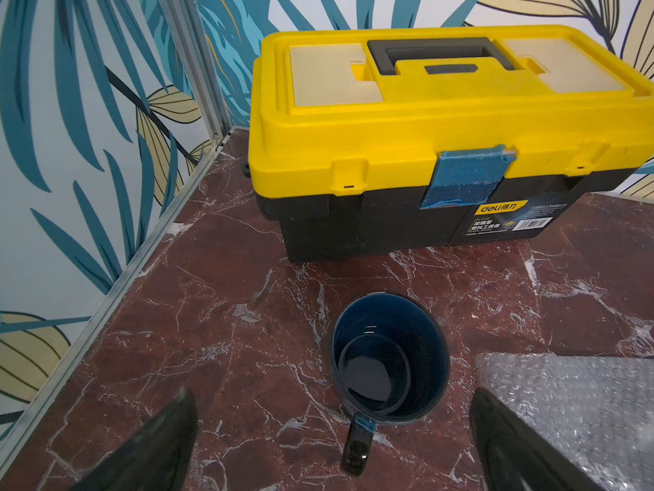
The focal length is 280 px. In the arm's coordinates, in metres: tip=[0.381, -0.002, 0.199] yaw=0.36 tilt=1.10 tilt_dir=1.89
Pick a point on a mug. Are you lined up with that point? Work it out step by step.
Mug: at (388, 348)
Where the gripper would land if lowered straight down: (316, 437)
Error right in the image ≈ 0.072 m
Error up in the image ≈ 0.071 m
Image right, in the arm's axes = (cos(yaw), sin(yaw)) = (cos(0.36), sin(0.36)) = (0.936, 0.352)
Image up, in the arm's axes = (-sin(yaw), cos(yaw)) = (-0.352, 0.936)
Move = error right × image right + error up × image up = 0.072 × (0.936, 0.352) + 0.071 × (-0.352, 0.936) = (0.042, 0.092) m
New position = tip + move = (0.381, -0.002) + (0.042, 0.092) = (0.423, 0.090) m
Distance to move = √(0.042² + 0.092²) = 0.101 m
Lined up (within 0.02 m)? 0.101 ≥ 0.02, so no
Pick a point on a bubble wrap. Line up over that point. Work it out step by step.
Bubble wrap: at (631, 416)
Where the gripper would land if lowered straight down: (316, 437)
Error right in the image ≈ 0.299 m
Error up in the image ≈ 0.016 m
Image right, in the arm's axes = (cos(yaw), sin(yaw)) = (cos(0.36), sin(0.36)) = (0.936, 0.352)
Image up, in the arm's axes = (-sin(yaw), cos(yaw)) = (-0.352, 0.936)
Move = error right × image right + error up × image up = 0.299 × (0.936, 0.352) + 0.016 × (-0.352, 0.936) = (0.274, 0.120) m
New position = tip + move = (0.381, -0.002) + (0.274, 0.120) = (0.655, 0.118) m
Distance to move = √(0.274² + 0.120²) = 0.299 m
Lined up already (within 0.02 m)? 0.299 ≥ 0.02, so no
